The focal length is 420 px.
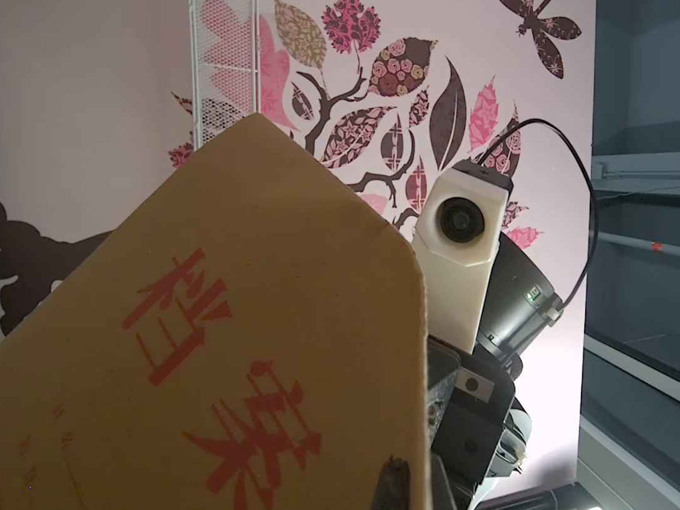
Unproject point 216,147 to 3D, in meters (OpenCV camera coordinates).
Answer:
(-0.048, -0.040, 0.176)

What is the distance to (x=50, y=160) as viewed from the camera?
0.603 m

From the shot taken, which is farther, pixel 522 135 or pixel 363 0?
pixel 522 135

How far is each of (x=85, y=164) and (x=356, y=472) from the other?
2.062 ft

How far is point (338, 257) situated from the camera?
0.136 metres

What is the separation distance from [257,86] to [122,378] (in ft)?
1.794

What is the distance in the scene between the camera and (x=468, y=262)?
0.168 metres

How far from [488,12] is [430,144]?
0.750ft

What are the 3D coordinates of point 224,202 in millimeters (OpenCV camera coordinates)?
(-40, -18, 157)

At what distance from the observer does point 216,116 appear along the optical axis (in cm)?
61.3

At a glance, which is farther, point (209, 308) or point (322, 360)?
point (209, 308)

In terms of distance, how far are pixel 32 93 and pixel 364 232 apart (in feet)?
2.031

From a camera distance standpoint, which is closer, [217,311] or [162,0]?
[217,311]

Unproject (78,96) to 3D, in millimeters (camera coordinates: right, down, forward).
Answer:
(-329, -191, 593)

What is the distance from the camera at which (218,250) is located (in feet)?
0.489

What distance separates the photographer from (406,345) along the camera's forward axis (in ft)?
0.360

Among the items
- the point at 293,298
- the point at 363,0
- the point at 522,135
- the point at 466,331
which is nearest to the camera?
the point at 293,298

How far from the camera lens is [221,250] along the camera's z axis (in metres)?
0.149

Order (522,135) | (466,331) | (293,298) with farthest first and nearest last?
(522,135)
(466,331)
(293,298)

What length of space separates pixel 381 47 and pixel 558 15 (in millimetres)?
331

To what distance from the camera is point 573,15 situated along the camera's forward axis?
2.239 ft

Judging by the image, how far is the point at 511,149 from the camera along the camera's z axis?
2.294 feet

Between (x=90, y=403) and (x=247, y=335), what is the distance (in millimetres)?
52
